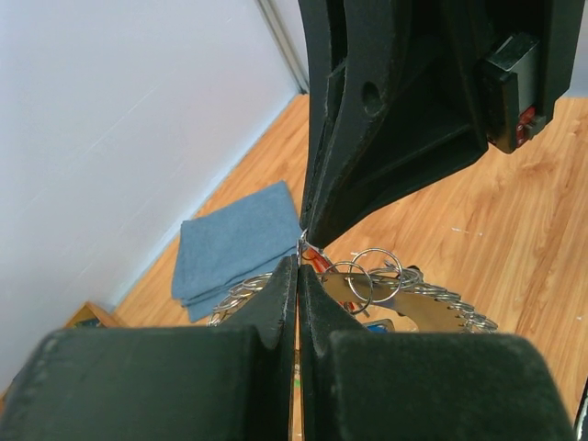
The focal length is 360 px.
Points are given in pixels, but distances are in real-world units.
The spot at (243, 26) from the spot at (34, 141), distance? 19.5 inches
What is the distance between the camera and the spot at (472, 170)? 21.8 inches
Who's closer to the camera, the spot at (34, 141) or the spot at (568, 278)? The spot at (568, 278)
So how far away from us is the spot at (343, 23) in this picture? 4.0 inches
How far from the camera would you say the spot at (243, 26) is? 31.9 inches
Could you estimate how far the spot at (551, 256) is from the camera? 16.7 inches
How far off is the spot at (255, 156) from whoever took this picture? 32.9 inches
Estimate, in the real 3D scene, the distance from the spot at (343, 23) to the spot at (472, 170). 20.5 inches
